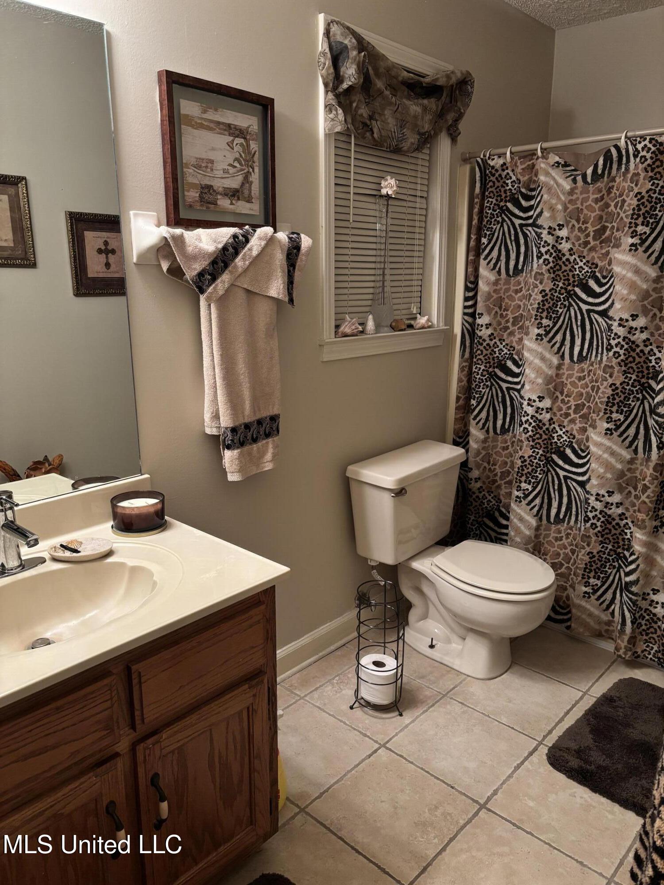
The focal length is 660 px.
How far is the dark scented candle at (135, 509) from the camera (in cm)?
164.9
